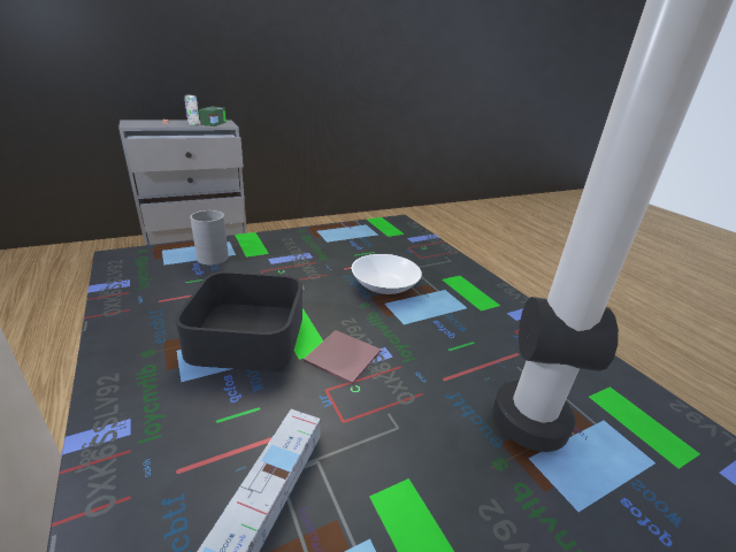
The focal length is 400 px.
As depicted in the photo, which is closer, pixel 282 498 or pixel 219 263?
pixel 282 498

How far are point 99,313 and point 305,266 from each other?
41.7cm

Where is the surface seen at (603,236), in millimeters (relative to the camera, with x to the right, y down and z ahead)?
(246, -42, 417)

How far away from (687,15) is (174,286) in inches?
34.15

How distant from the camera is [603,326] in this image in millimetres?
468

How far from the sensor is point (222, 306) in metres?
0.777

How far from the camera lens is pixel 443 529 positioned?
44.4 cm

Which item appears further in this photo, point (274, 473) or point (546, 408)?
point (546, 408)

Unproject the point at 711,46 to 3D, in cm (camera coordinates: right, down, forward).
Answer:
(29.2, -19.5, 33.9)

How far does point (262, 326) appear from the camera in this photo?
2.406ft

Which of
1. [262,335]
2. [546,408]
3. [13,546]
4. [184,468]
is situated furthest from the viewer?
[13,546]

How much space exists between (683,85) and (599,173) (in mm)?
93

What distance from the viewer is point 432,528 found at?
0.445 metres

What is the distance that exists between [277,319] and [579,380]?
1.778ft

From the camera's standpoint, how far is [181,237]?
7.016ft

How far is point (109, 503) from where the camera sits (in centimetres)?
44.3

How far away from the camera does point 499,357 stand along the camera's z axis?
27.99 inches
